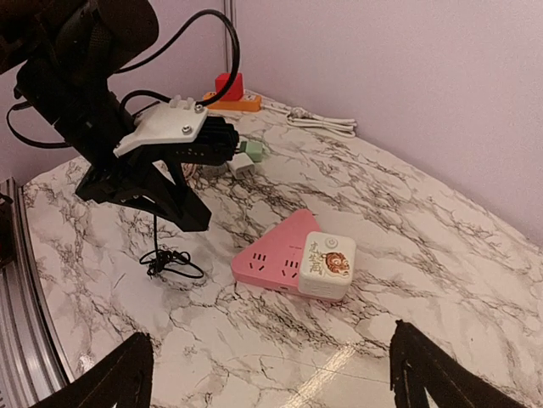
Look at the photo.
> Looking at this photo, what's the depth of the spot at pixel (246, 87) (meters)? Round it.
0.90 meters
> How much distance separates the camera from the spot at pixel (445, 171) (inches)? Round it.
21 inches
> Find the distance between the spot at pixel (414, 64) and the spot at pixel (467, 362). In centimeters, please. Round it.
53 centimeters
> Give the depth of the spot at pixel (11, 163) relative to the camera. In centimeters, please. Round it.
54 centimeters
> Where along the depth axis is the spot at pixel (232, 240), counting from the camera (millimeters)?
431 millimeters
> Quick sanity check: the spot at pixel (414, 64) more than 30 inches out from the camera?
no
